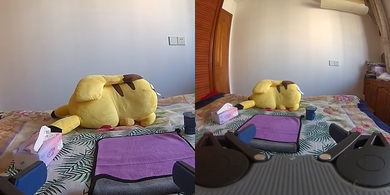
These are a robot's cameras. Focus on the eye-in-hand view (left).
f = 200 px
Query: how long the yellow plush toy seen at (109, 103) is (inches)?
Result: 14.8 in or so.
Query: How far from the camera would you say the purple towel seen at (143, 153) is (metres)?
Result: Maybe 0.526 m.
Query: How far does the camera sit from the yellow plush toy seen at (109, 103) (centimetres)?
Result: The yellow plush toy seen at (109, 103) sits about 79.0 cm away.
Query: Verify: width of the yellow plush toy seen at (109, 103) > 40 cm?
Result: No
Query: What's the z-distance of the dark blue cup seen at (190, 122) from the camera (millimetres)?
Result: That's 621 mm.
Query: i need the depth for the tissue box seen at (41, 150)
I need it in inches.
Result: 18.4 in.
